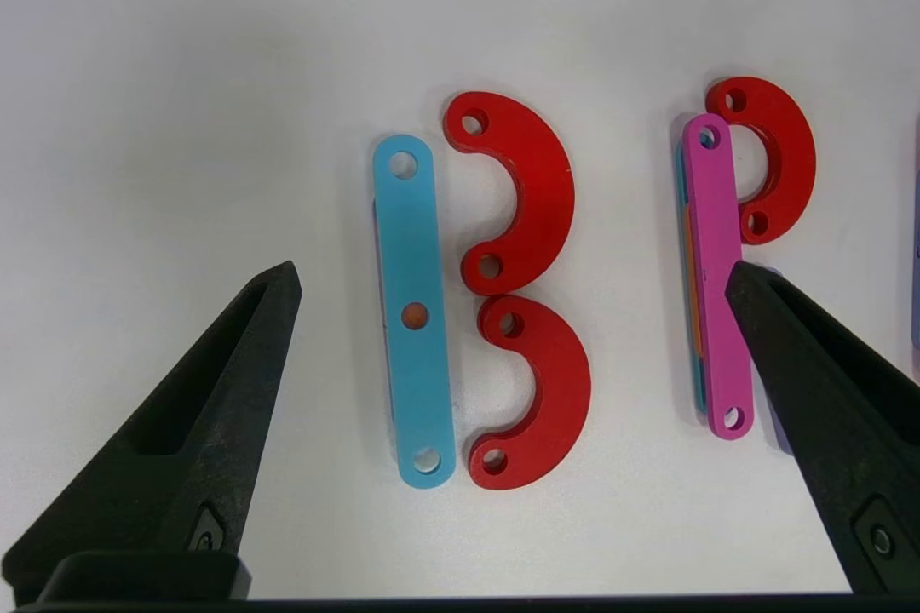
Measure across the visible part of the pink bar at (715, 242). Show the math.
Physical size ≈ 13.0 cm
Edges: (704, 114), (734, 439)
Size in pixels = √((734 − 704)² + (439 − 114)²) = 326 px
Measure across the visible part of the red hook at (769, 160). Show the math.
Physical size ≈ 6.5 cm
Edges: (747, 77), (788, 228)
Size in pixels = √((788 − 747)² + (228 − 77)²) = 156 px
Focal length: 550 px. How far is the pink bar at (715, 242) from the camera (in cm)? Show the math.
Distance = focal length × physical size ÷ size in pixels = 550 × 13.0 ÷ 326 = 21.9 cm
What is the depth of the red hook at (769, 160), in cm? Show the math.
Distance = focal length × physical size ÷ size in pixels = 550 × 6.5 ÷ 156 = 22.9 cm
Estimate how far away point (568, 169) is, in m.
0.20
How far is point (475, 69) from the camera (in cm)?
19.9
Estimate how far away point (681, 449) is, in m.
0.23
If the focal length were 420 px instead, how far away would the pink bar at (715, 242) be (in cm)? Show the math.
Distance = focal length × physical size ÷ size in pixels = 420 × 13.0 ÷ 326 = 16.7 cm
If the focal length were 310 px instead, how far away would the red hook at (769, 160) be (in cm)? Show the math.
Distance = focal length × physical size ÷ size in pixels = 310 × 6.5 ÷ 156 = 12.9 cm
